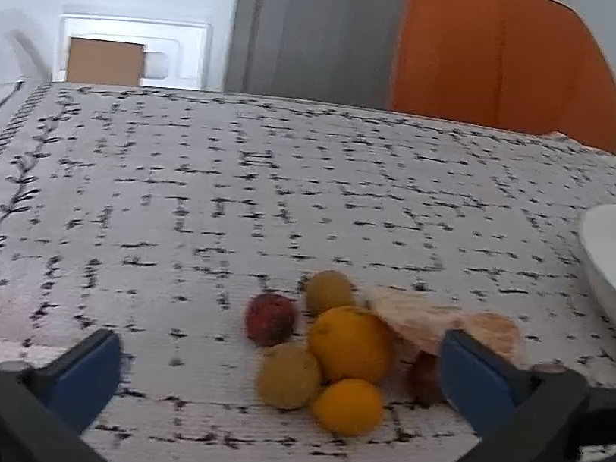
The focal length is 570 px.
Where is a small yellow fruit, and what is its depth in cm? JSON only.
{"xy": [350, 341], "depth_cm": 22.8}
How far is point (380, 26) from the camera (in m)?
1.74
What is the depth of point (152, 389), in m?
0.22
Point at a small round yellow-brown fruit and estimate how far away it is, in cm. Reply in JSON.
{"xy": [350, 407], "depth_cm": 21.1}
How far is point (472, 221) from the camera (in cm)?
39.0
